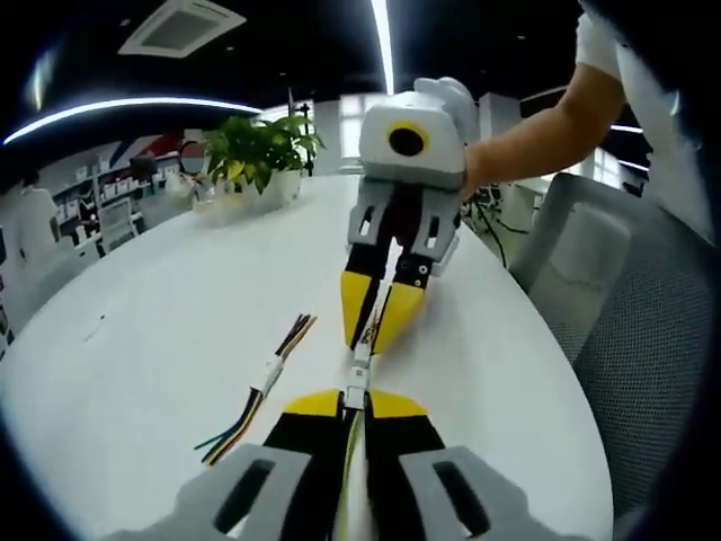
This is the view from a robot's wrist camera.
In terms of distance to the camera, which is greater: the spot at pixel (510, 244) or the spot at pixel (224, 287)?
The spot at pixel (510, 244).

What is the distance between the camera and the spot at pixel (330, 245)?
Roughly 39 cm.

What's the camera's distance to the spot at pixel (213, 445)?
Roughly 10 cm.

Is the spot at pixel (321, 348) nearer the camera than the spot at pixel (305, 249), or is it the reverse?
The spot at pixel (321, 348).

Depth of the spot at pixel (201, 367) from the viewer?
Roughly 16 cm.

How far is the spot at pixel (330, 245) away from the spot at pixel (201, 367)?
Roughly 28 cm.

